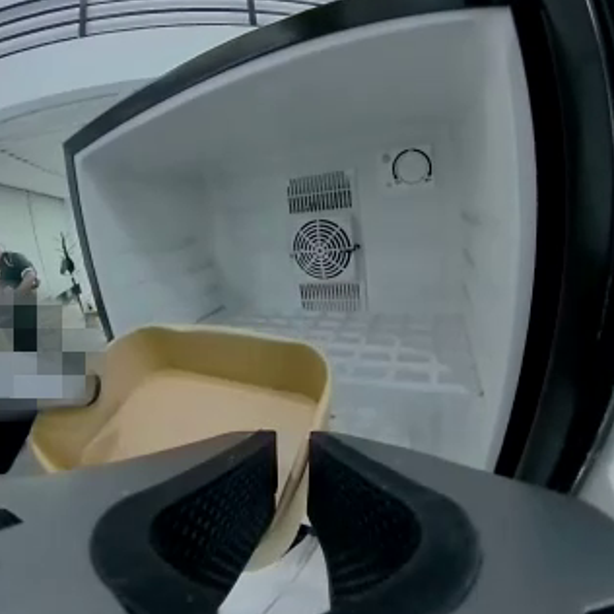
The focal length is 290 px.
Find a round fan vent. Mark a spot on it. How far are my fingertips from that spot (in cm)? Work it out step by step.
Where the fingertips would meet: pixel (274, 426), depth ≈ 10.7 cm
Round fan vent: pixel (321, 245), depth ≈ 37.7 cm
Ahead = object depth − fingertip depth = 37.7 − 10.7 = 27.0 cm
Right of the fingertips ≈ 4.5 cm
Down from the fingertips ≈ -10.9 cm
Total distance = √(ahead² + right² + down²) = √(27.0² + 4.5² + (-10.9)²) = 29.5 cm
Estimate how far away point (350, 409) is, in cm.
24.4
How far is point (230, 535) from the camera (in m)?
0.076
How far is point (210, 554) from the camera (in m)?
0.067
